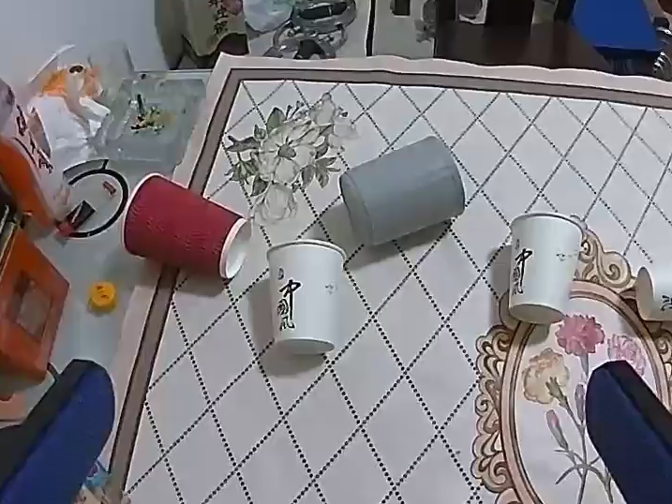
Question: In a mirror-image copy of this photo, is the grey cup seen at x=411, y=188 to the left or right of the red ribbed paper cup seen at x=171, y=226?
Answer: left

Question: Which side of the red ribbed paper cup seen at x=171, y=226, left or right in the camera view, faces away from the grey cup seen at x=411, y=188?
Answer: left

